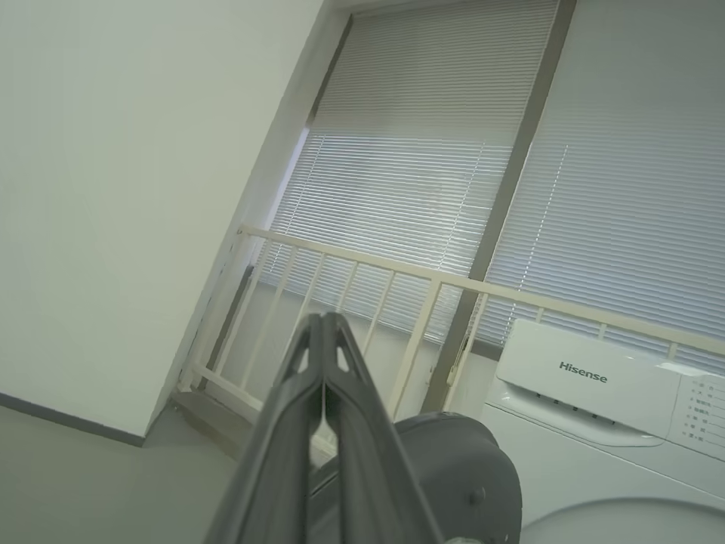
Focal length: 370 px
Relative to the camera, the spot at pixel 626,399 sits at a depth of 46.4 cm.
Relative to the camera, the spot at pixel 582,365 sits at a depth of 49.2 cm.
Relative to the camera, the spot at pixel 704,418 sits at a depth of 43.1 cm.
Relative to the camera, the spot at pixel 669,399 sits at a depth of 44.9 cm.
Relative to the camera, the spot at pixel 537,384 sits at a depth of 50.3 cm.
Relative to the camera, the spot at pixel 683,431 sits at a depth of 43.3 cm.
